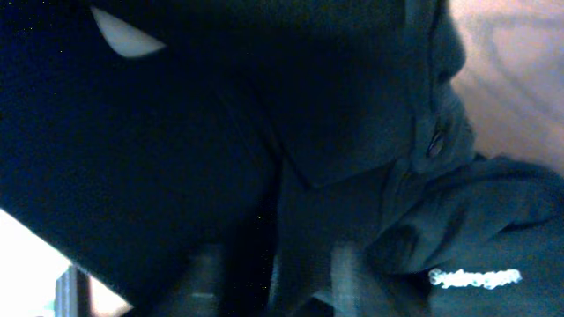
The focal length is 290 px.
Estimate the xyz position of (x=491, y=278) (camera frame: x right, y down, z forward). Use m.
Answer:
(0.146, 0.084, 0.195)

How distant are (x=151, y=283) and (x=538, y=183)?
25.2 cm

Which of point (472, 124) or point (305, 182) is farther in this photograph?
point (472, 124)

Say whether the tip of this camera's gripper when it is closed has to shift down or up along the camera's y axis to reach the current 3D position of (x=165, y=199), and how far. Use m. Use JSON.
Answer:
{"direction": "up", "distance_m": 0.020}

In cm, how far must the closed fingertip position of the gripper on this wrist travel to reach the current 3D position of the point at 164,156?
5.6

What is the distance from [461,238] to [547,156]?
0.311 ft

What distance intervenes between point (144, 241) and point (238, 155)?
1.92 inches

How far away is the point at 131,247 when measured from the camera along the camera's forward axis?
9.2cm

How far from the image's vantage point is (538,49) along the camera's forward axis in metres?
0.245

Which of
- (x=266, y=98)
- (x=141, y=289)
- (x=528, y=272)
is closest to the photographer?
(x=141, y=289)

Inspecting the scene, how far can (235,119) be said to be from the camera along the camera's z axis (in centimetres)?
12.6

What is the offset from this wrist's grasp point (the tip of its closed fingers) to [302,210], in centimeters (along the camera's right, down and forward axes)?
(1.1, -1.0, 3.9)

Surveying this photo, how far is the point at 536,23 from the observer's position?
0.253 metres

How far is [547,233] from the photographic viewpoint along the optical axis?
19.3 cm

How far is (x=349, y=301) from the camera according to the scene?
0.077m

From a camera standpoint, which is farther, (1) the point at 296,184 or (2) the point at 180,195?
(1) the point at 296,184

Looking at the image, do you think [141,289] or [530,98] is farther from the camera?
[530,98]

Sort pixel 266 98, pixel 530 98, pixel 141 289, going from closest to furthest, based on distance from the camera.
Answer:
pixel 141 289, pixel 266 98, pixel 530 98

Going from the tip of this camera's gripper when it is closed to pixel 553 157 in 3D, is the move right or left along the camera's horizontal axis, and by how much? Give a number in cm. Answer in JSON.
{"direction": "right", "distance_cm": 20.7}

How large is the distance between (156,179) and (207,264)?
4.3 cm

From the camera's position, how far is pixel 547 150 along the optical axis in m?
0.217

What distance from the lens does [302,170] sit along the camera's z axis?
138mm

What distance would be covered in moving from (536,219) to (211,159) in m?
0.230

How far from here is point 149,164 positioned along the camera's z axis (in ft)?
0.336

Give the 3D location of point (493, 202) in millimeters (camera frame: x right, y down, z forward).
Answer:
(156, 33, 206)

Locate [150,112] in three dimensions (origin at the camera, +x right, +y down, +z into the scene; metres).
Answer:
(-0.049, -0.017, 0.108)
